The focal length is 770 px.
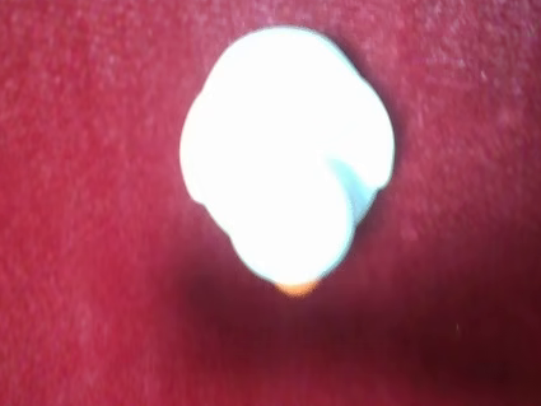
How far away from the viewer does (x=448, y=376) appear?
211mm

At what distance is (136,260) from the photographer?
20.0cm

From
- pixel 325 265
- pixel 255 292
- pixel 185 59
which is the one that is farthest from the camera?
pixel 255 292

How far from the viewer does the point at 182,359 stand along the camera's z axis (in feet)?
0.687

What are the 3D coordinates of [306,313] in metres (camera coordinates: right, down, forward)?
(0.009, 0.029, 0.205)

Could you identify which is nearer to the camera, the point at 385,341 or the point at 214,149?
the point at 214,149

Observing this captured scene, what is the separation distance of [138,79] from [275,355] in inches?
3.23

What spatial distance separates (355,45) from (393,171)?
0.033 meters

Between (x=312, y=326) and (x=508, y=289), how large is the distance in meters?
0.051

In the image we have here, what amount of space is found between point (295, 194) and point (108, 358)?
0.287 feet

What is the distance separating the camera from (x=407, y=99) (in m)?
0.187

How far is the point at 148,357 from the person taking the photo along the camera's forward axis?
0.209 metres

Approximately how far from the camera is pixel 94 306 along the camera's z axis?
8.04 inches

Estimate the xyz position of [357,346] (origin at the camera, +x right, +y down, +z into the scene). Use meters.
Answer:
(0.023, 0.039, 0.208)

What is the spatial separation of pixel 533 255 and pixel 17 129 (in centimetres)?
13.3

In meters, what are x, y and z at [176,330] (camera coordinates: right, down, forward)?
(-0.025, 0.034, 0.207)

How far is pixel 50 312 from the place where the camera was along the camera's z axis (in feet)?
0.671

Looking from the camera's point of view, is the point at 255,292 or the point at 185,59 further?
the point at 255,292

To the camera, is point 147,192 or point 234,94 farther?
point 147,192

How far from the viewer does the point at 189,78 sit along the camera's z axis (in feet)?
0.603

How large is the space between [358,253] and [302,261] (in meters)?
0.048

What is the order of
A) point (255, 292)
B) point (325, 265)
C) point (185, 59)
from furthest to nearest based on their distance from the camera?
point (255, 292), point (185, 59), point (325, 265)

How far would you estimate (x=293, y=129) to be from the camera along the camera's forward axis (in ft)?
0.517
